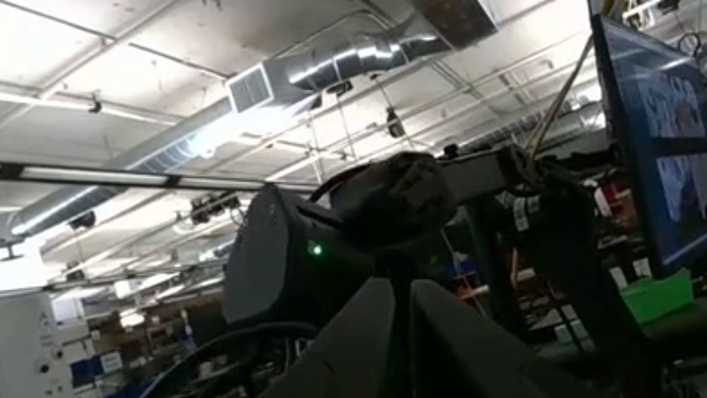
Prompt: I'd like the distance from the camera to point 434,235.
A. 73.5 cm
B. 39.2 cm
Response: B.

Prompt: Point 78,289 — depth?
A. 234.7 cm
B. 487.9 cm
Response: B.

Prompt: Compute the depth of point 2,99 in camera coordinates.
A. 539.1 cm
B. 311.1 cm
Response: B.

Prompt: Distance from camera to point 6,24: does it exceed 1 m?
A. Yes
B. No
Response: A.

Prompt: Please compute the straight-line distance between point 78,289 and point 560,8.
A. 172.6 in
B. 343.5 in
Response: A.

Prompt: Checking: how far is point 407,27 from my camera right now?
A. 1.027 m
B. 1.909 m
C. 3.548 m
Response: C.

